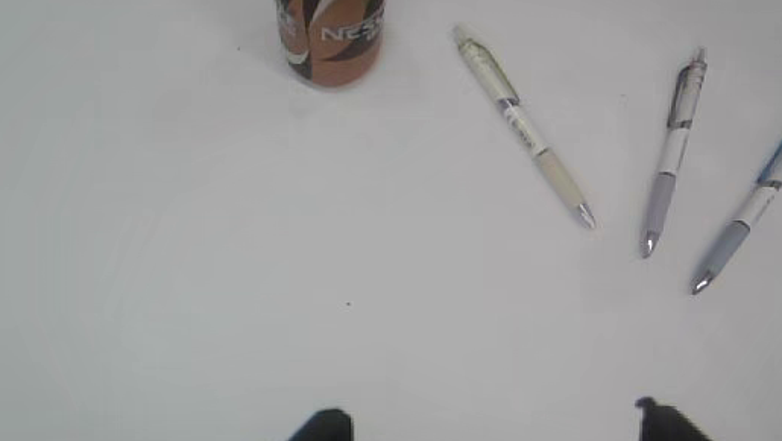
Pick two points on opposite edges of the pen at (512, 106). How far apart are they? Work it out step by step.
Physical span ≈ 15.0 cm
Edges: (456, 26), (594, 224)
Span in the image = √((594 − 456)² + (224 − 26)²) = 241 px
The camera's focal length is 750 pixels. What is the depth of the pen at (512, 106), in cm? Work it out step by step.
Depth = focal length × physical span / span in the image = 750 × 15.0 / 241 = 46.7 cm
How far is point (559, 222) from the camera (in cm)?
44.9
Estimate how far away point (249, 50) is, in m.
0.437
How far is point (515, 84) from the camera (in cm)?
46.5
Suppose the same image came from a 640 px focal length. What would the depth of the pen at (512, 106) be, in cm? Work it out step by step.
Depth = focal length × physical span / span in the image = 640 × 15.0 / 241 = 39.8 cm
